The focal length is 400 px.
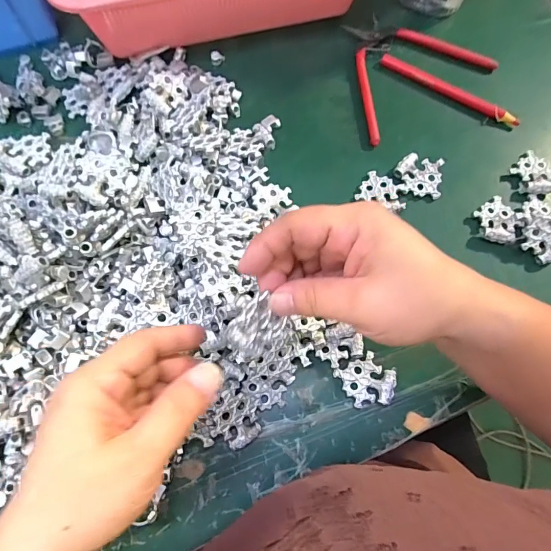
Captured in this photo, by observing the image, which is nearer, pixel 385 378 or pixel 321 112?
pixel 385 378

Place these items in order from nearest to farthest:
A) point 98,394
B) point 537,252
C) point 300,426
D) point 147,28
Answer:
point 98,394, point 300,426, point 537,252, point 147,28

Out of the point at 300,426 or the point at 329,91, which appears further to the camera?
the point at 329,91

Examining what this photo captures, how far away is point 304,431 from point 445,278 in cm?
15.8

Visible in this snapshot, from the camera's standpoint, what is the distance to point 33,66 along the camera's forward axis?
0.390 meters

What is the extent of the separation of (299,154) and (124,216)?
164mm

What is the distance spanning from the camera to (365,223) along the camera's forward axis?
0.194 meters

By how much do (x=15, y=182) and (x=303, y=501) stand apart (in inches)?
13.13

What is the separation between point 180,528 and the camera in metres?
0.261

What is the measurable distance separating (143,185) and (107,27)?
145 millimetres

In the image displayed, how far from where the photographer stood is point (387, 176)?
0.351m

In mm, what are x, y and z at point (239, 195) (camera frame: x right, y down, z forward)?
(-31, -68, 345)

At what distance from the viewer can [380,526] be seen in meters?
0.180

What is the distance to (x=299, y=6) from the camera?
389 mm

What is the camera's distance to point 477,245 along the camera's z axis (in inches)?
13.32

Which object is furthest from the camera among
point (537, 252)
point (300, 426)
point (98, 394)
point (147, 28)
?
point (147, 28)

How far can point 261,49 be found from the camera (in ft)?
1.330

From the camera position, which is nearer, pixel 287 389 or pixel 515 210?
pixel 287 389

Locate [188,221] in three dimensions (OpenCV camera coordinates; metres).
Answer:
(-0.066, -0.041, 0.301)

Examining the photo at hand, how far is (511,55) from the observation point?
394 millimetres

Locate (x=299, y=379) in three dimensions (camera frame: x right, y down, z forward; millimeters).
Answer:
(19, 80, 300)

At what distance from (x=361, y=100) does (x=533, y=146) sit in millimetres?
162

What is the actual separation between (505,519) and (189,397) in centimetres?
15.3
